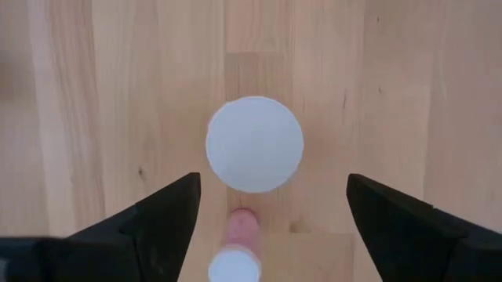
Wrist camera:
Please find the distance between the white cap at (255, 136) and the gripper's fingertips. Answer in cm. 2.2 cm from the fingertips.
